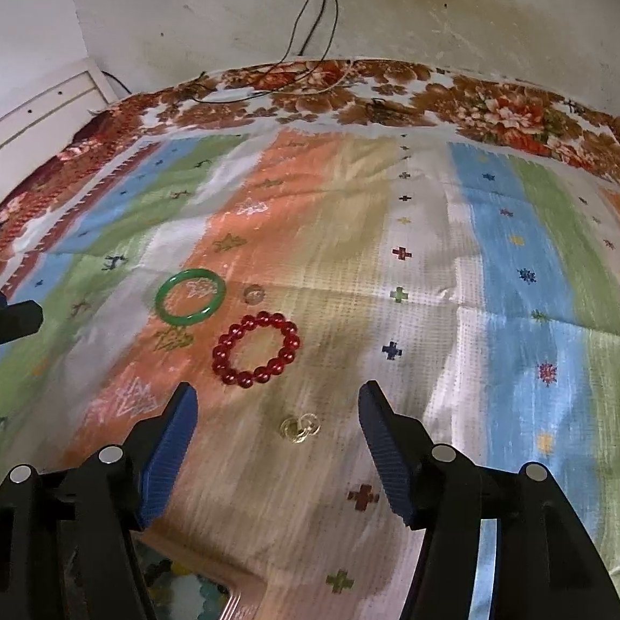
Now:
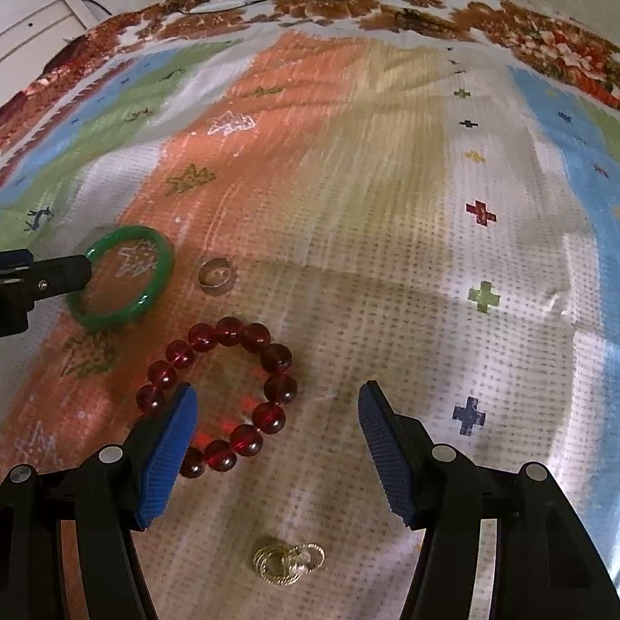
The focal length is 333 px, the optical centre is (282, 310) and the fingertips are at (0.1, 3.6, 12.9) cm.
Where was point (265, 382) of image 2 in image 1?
[283, 340]
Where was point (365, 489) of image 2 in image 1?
[339, 386]
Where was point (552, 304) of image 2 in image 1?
[443, 294]
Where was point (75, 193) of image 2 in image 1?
[145, 247]
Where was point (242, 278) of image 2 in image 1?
[267, 295]
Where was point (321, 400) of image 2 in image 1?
[313, 347]
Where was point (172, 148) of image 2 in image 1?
[214, 222]
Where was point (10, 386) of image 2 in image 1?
[110, 359]
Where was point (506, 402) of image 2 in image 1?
[415, 343]
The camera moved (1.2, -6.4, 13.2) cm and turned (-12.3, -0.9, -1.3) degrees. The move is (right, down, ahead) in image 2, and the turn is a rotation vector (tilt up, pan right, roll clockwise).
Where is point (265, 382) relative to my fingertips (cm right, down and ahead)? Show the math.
In image 1: (283, 340)
Lens distortion: small
Without the rotation = (283, 340) rotated by (12.3, 0.9, 1.3) degrees = (288, 268)
Shift in y = 268 - 382 = -114 px
Pixels from centre = 268 - 310 = -42 px
Depth = (focal length · move down - pixels from centre · move ahead) / shift = (333 · (-6.4) - (-42) · 13.2) / (-114) = (-2131.2 - (-554.4)) / (-114) = -1576.8 / (-114) = 13.8 cm
Right of the camera = (x - centre x) · depth / focal length = (265 - 282) · 13.8 / 333 = -0.7 cm
Down from the camera = (y - centre y) · depth / focal length = (382 - 310) · 13.8 / 333 = 3.0 cm
From the fingertips = (right, down, depth) - fingertips = (-0.7, 3.0, 13.8) - (0.1, 3.6, 12.9) = (-0.8, -0.6, 0.9) cm
Between the fingers? maybe
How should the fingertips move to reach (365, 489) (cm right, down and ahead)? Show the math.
In image 1: (339, 386)
Lens distortion: too large to triangulate
Depth by eye ≈ 11.1 cm
Right of the camera ≈ 3.2 cm
Down from the camera ≈ 6.8 cm
From the fingertips = (right, down, depth) - fingertips = (3.2, 6.8, 11.1) - (0.1, 3.6, 12.9) = (3.1, 3.2, -1.8) cm
Between the fingers? no
